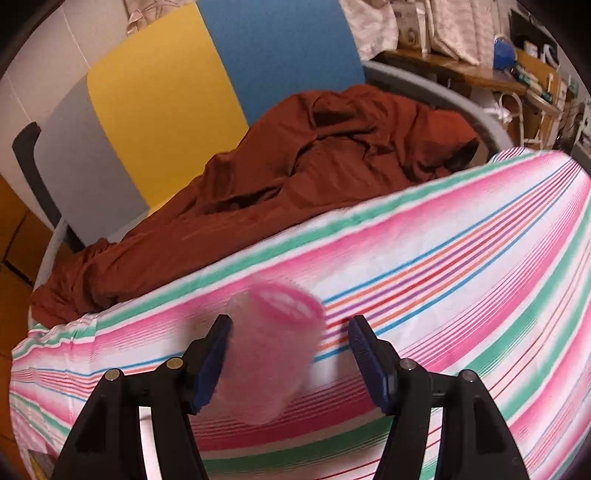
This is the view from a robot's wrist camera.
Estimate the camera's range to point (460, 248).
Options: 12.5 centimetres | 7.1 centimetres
12.5 centimetres
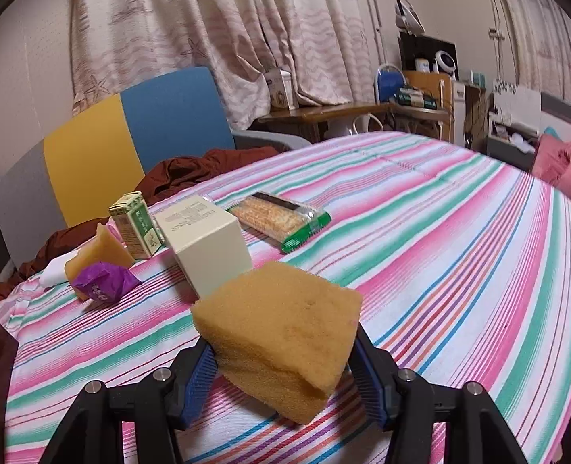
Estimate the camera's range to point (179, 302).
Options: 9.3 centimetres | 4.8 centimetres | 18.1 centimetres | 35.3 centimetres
18.1 centimetres
